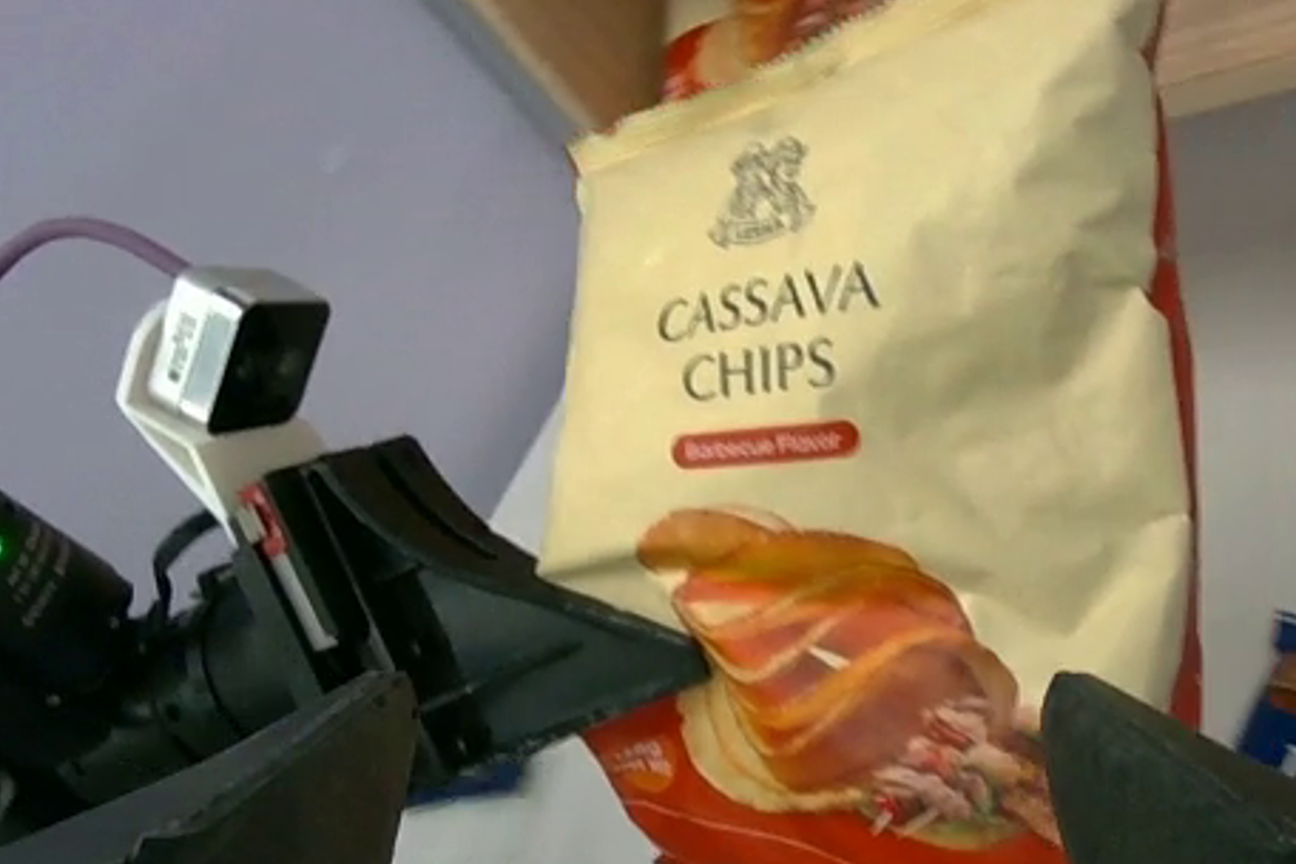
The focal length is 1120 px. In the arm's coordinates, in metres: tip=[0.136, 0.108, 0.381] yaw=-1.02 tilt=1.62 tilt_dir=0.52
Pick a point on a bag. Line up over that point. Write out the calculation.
Bag: at (910, 424)
Where the gripper would land: below the image
Offset right in the image ≈ 0.006 m
Offset up in the image ≈ 0.113 m
Image right, in the arm's axes = (cos(yaw), sin(yaw)) = (cos(-1.02), sin(-1.02)) = (0.523, -0.852)
Image up, in the arm's axes = (-sin(yaw), cos(yaw)) = (0.852, 0.523)
Move = offset right × image right + offset up × image up = 0.006 × (0.523, -0.852) + 0.113 × (0.852, 0.523) = (0.099, 0.054) m
New position = tip + move = (0.136, 0.108) + (0.099, 0.054) = (0.235, 0.162) m
Distance to move = √(0.099² + 0.054²) = 0.113 m
Lined up before the move (within 0.02 m)? 0.113 ≥ 0.02, so no
